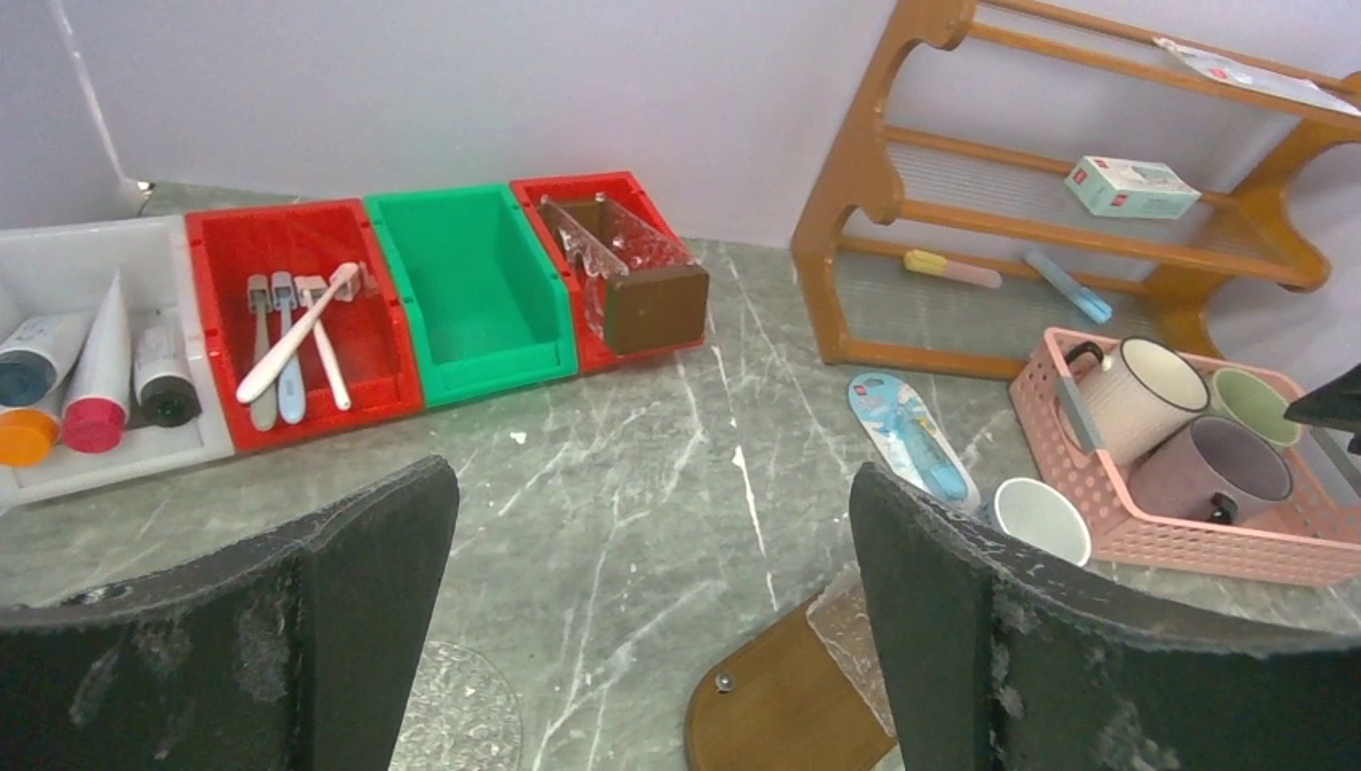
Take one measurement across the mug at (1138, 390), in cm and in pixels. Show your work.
Real size ~ 8.9 cm
Endpoints: (1114, 350), (1167, 436)
Apparent size = sqrt((1167 - 1114)**2 + (436 - 350)**2) = 101 px
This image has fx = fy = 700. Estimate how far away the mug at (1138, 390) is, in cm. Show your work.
Depth = focal length * real size / apparent size = 700 * 8.9 / 101 = 61.7 cm
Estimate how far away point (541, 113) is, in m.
0.627
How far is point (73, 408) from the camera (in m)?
0.392
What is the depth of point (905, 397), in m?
0.660
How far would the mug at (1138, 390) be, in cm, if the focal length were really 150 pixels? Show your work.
Depth = focal length * real size / apparent size = 150 * 8.9 / 101 = 13.2 cm
